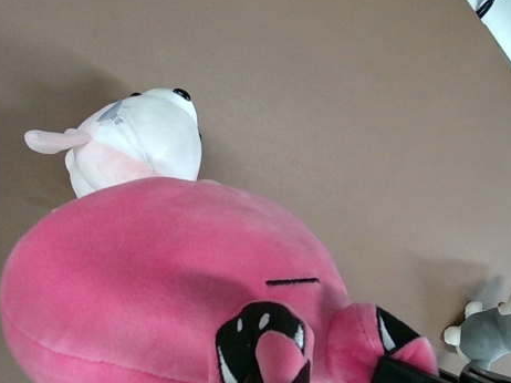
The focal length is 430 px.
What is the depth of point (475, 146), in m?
0.753
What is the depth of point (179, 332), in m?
0.184
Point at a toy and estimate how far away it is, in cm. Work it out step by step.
Pixel: (160, 267)
Edge pixels: (10, 255), (373, 367)
Size in the image = √((373 - 10)² + (367 - 255)²) = 380 px
Real size ≈ 18.0 cm
Distance from the camera = focal length · real size / size in the image = 430 · 18.0 / 380 = 20.4 cm
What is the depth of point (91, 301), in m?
0.183
